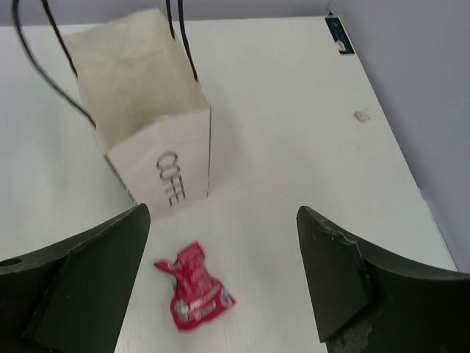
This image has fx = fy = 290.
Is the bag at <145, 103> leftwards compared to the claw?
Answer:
yes
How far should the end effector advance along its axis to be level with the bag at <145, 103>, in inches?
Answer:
9.6
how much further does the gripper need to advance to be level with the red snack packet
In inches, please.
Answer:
1.3
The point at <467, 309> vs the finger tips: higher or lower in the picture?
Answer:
lower
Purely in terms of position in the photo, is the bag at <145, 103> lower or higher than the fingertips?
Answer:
higher
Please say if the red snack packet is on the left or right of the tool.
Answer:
left
